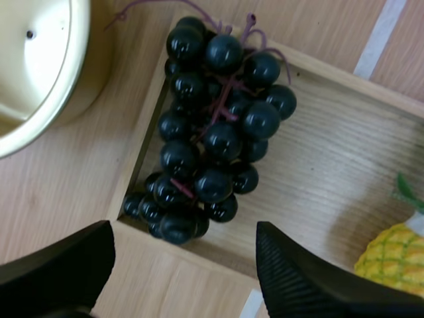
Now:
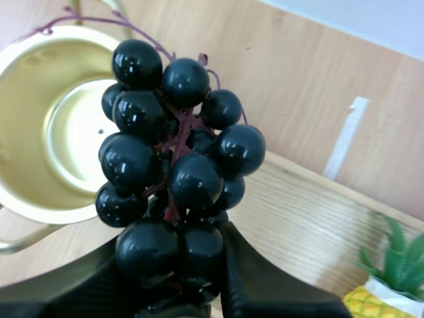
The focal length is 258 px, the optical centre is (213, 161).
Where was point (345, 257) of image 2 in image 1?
[376, 188]
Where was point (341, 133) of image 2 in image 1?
[383, 11]
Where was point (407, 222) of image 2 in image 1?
out of view
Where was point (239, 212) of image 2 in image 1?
hidden
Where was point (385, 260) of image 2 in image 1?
out of view
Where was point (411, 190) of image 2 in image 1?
out of view
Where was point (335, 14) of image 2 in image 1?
out of view
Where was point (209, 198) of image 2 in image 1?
on the gripper
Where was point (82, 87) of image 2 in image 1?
out of view
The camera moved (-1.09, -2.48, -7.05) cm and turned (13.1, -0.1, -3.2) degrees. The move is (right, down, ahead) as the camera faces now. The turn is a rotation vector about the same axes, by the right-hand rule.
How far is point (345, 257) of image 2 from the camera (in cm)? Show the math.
Match in image 1: (376, 188)
Lens distortion: small
Without the rotation = (376, 188) rotated by (-13.1, 0.1, 3.2) degrees = (382, 260)
Parallax in x = 382 − 345 = 37 px
Pixels from centre = 382 − 213 = 169 px
Depth = (focal length × move right − pixels from centre × move ahead) / parallax = (258 × (-1.09) − 169 × (-7.05)) / 37 = (-281.22 − (-1191.45)) / 37 = 910.23 / 37 = 24.6 cm
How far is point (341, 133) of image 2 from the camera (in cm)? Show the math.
Match in image 1: (383, 11)
Lens distortion: small
Without the rotation = (383, 11) rotated by (-13.1, 0.1, 3.2) degrees = (374, 90)
Parallax in y = 90 − 133 = -43 px
Pixels from centre = 90 − 161 = -71 px
Depth = (focal length × move down − pixels from centre × move ahead) / parallax = (258 × (-2.48) − (-71) × (-7.05)) / (-43) = (-639.84 − 500.55) / (-43) = -1140.39 / (-43) = 26.5 cm
